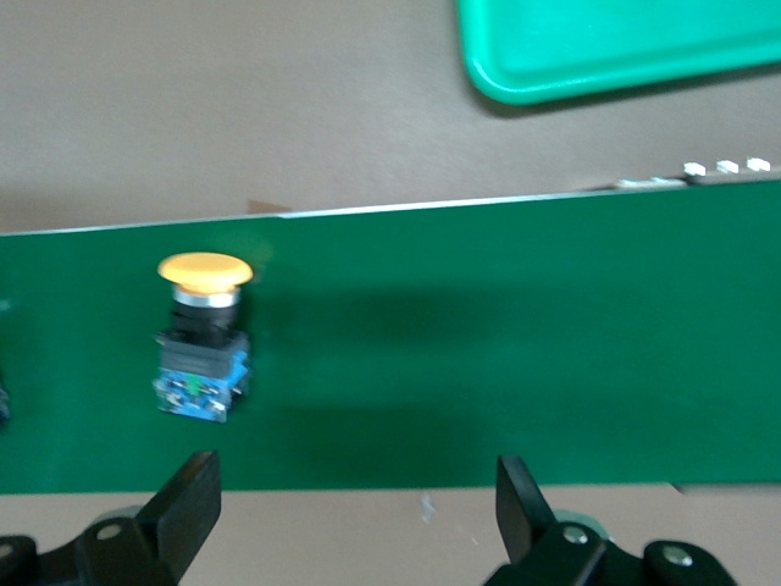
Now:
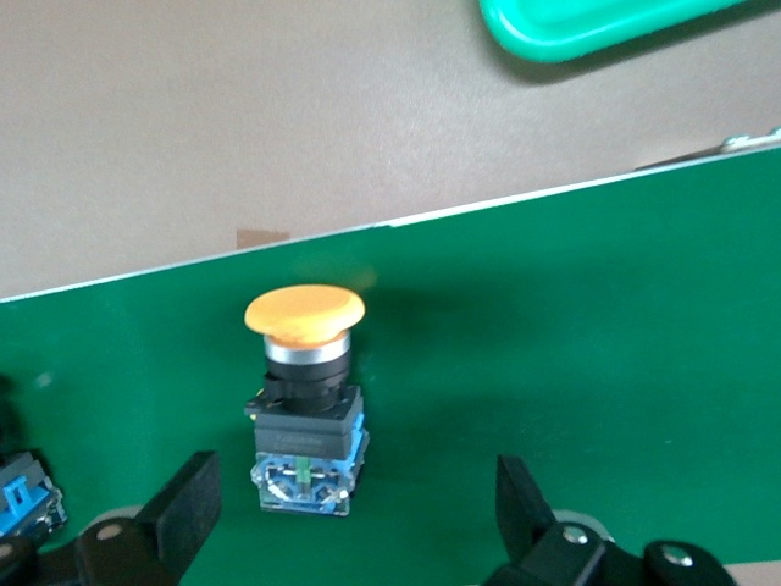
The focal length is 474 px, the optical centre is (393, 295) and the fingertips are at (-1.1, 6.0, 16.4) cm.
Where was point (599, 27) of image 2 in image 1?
[555, 83]
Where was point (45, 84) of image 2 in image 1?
[103, 59]
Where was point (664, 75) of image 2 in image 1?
[597, 125]
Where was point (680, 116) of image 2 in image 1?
[604, 158]
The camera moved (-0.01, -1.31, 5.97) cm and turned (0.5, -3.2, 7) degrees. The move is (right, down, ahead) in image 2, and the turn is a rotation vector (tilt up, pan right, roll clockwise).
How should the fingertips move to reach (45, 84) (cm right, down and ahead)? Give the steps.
Same point in image 1: (103, 59)
Lens distortion: small
Corrected for the turn = (103, 59) rotated by (-0.5, 3.2, -7) degrees = (114, 106)
Parallax in x = 114 - 45 = 69 px
Pixels from centre = 114 - 393 = -279 px
Depth = (focal length · move right - pixels from centre · move ahead) / parallax = (474 · (-0.01) - (-279) · 5.97) / 69 = (-4.74 - (-1665.63)) / 69 = 1660.89 / 69 = 24.1 cm
Right of the camera ≈ -17.9 cm
Down from the camera ≈ -10.9 cm
From the fingertips = (right, down, depth) - fingertips = (-17.9, -10.9, 24.1) - (-1.1, 6.0, 16.4) = (-16.8, -16.9, 7.7) cm
Would closing now pinch that exact spot? no
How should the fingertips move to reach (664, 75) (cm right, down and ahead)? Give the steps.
Same point in image 1: (597, 125)
Lens distortion: small
Corrected for the turn = (597, 125) rotated by (-0.5, 3.2, -7) degrees = (606, 100)
Parallax in x = 606 - 664 = -58 px
Pixels from centre = 606 - 393 = 213 px
Depth = (focal length · move right - pixels from centre · move ahead) / parallax = (474 · (-0.01) - 213 · 5.97) / (-58) = (-4.74 - 1271.61) / (-58) = -1276.35 / (-58) = 22.0 cm
Right of the camera ≈ 12.8 cm
Down from the camera ≈ -10.3 cm
From the fingertips = (right, down, depth) - fingertips = (12.8, -10.3, 22.0) - (-1.1, 6.0, 16.4) = (13.9, -16.3, 5.6) cm
Would closing now pinch that exact spot? no
